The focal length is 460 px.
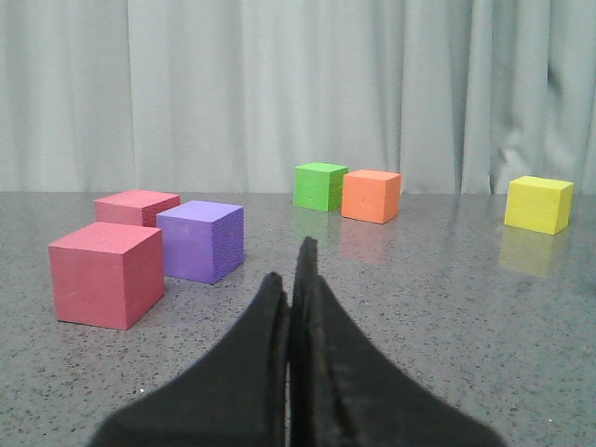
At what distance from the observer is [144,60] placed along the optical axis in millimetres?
715

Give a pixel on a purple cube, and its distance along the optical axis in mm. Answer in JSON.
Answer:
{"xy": [202, 240], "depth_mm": 411}

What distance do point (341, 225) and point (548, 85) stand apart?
0.466 metres

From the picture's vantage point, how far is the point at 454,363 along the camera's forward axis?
0.307 meters

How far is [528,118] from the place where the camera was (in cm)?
77.1

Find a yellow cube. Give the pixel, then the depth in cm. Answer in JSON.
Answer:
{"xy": [538, 204], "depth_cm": 58.5}

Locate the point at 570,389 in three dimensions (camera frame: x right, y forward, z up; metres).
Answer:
(0.167, 0.283, -0.115)

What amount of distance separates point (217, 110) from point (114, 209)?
33.3 centimetres

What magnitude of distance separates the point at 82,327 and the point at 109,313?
26 mm

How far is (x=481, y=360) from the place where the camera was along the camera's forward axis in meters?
0.311

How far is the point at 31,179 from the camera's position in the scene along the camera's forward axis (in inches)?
29.85

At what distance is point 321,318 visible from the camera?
0.300ft

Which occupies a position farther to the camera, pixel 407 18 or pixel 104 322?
pixel 407 18

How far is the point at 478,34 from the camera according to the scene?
72.6 cm

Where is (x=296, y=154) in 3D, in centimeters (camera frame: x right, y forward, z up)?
(-0.4, 77.2, 8.3)

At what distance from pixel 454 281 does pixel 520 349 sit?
0.372 ft

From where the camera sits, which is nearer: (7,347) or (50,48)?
(7,347)

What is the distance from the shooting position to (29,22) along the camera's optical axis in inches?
27.97

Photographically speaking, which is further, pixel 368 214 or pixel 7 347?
pixel 368 214
